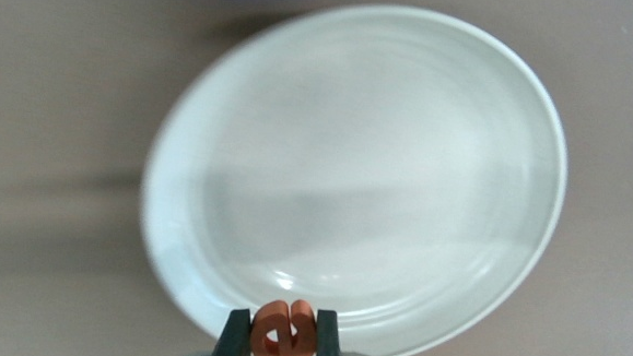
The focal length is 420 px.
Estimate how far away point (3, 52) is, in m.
0.170
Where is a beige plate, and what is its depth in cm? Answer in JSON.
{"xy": [398, 169], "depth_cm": 21.0}
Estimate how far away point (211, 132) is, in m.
0.186
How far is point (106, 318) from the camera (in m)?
0.242
